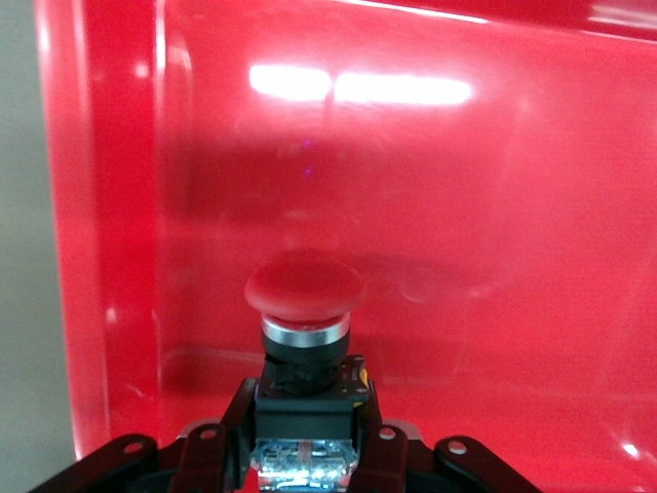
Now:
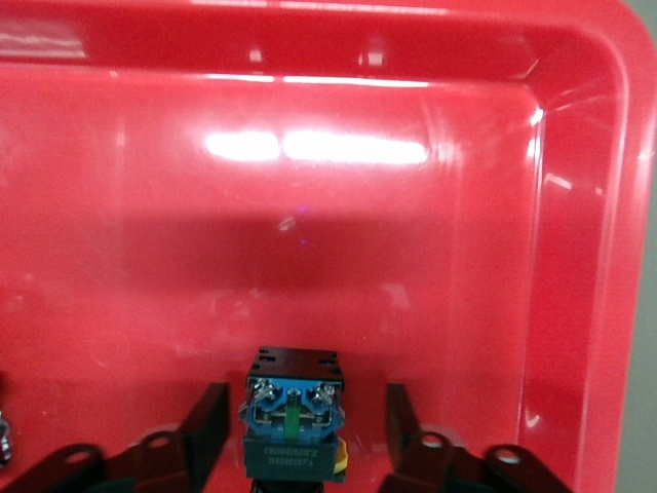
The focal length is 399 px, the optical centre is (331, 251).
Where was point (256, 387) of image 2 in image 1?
moved
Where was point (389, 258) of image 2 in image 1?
out of view
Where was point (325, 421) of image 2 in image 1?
moved
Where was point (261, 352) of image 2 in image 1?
moved
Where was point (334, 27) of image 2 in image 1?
out of view
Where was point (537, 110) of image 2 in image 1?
out of view
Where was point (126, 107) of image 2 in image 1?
[490, 56]
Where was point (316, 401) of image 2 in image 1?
moved
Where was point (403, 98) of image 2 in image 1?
out of view
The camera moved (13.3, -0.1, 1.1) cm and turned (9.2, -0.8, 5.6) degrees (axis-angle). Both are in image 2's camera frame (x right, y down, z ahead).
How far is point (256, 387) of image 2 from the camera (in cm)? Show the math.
In image 1: it moved, so can't triangulate
Depth by eye ≈ 13.7 cm
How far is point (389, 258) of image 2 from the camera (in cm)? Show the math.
In image 1: out of view, so can't triangulate
Depth by eye ≈ 16.2 cm
